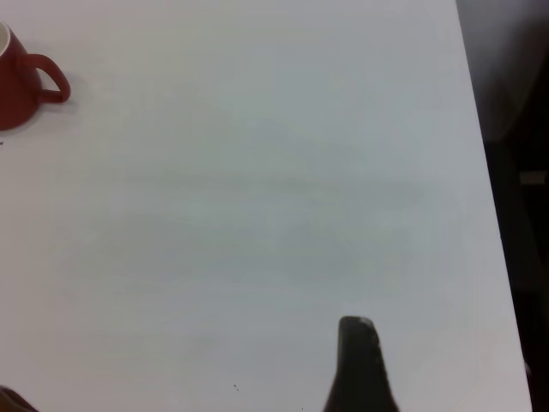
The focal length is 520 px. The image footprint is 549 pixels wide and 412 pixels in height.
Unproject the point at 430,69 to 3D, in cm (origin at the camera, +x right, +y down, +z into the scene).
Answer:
(19.0, -16.6, 62.2)

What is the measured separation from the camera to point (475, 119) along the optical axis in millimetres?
588

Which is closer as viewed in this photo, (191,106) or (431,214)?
(431,214)

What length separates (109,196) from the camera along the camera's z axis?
20.68 inches

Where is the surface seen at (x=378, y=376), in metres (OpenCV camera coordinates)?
(0.021, 0.031, 0.099)

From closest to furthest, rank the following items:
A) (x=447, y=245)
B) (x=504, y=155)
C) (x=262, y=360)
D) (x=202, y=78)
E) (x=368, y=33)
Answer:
(x=262, y=360)
(x=447, y=245)
(x=202, y=78)
(x=368, y=33)
(x=504, y=155)

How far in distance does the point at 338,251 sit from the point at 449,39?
1.068 ft

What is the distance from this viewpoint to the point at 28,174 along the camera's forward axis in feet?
1.751

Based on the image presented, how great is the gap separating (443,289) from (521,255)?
0.484 metres

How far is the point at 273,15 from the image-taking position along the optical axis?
25.76 inches

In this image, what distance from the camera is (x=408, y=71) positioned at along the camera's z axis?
62.0cm

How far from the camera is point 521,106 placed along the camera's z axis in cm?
103.7

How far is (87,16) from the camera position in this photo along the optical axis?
2.100 feet

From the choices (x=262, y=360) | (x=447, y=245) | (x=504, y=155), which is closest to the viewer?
(x=262, y=360)

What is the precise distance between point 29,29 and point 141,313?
1.266ft

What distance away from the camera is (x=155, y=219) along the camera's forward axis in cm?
51.6

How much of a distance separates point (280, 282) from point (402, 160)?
0.194 meters

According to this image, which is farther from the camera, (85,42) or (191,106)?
(85,42)

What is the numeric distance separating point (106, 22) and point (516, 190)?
76.1 centimetres

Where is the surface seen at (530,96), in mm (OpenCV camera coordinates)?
(485, -212, 980)

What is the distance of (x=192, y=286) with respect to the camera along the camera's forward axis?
0.485 m

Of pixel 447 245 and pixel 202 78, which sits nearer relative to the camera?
pixel 447 245

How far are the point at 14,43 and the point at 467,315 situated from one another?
494 mm
